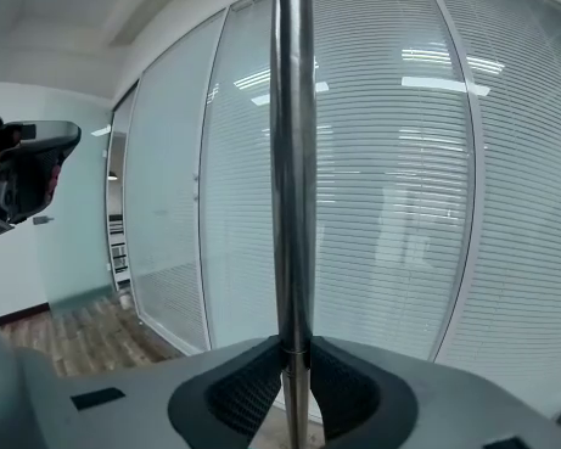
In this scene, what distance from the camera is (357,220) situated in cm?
52.0

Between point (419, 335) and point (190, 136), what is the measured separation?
1251 millimetres

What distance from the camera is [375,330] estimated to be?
492mm

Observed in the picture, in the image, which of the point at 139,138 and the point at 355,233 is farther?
the point at 139,138

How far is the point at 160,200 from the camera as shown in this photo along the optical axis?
96.6 centimetres

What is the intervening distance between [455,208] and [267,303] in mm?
704

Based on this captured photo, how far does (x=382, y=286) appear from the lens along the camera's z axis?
48.6cm

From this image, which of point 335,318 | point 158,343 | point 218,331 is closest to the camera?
point 335,318

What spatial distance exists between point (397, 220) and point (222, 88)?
916 mm

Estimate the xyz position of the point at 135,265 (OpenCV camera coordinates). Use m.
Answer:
(-1.098, 0.287, 1.175)

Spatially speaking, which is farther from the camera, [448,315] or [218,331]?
[218,331]

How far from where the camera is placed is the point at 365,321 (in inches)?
20.00

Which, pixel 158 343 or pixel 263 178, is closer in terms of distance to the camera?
pixel 263 178

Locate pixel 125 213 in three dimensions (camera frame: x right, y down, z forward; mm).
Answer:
(-1209, -109, 1221)

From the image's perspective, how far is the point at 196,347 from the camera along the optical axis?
905 millimetres

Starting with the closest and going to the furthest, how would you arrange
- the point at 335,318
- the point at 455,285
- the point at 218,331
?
the point at 455,285
the point at 335,318
the point at 218,331

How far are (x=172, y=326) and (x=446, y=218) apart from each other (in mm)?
1483

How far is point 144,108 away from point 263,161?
125.5cm

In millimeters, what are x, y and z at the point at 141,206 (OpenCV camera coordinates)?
(-923, -137, 1079)

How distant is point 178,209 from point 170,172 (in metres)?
0.221

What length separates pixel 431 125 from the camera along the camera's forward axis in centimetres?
40.0

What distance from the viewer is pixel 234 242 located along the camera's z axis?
729mm

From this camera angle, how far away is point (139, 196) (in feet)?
3.608
